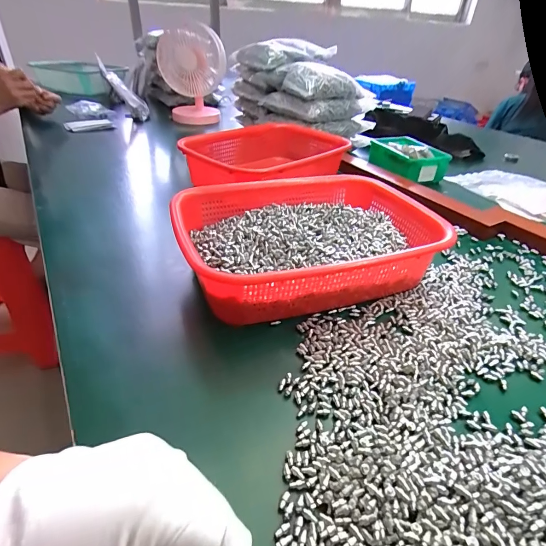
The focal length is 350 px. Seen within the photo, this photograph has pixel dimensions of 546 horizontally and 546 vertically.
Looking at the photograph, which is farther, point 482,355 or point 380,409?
point 482,355

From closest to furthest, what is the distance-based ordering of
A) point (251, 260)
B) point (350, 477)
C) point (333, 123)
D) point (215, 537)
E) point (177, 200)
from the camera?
1. point (215, 537)
2. point (350, 477)
3. point (251, 260)
4. point (177, 200)
5. point (333, 123)

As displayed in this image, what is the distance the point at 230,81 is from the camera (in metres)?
1.087

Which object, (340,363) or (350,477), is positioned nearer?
(350,477)

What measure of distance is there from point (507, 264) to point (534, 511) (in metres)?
0.328

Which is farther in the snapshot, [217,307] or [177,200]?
[177,200]

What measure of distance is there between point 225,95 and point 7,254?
83.7 centimetres

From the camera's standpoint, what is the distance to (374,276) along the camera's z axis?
34.9 centimetres

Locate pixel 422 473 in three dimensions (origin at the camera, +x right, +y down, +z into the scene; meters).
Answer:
(0.096, 0.129, 0.227)

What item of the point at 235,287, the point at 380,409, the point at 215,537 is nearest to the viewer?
the point at 215,537

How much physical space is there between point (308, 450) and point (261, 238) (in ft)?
0.742

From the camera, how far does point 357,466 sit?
0.229 metres

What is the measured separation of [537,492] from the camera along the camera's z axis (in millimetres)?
220

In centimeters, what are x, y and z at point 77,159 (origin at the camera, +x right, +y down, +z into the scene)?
(-49.5, -28.7, 89.3)

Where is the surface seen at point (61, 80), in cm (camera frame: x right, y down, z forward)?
(-69.9, -63.7, 117.1)

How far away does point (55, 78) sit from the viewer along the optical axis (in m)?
1.179

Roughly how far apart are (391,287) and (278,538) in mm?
256

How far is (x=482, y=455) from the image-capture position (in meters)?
0.241

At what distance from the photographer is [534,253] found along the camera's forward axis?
485mm

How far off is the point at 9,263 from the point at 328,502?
1.162m

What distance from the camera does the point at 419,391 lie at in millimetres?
281

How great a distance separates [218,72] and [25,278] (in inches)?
34.87

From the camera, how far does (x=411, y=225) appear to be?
1.494 ft
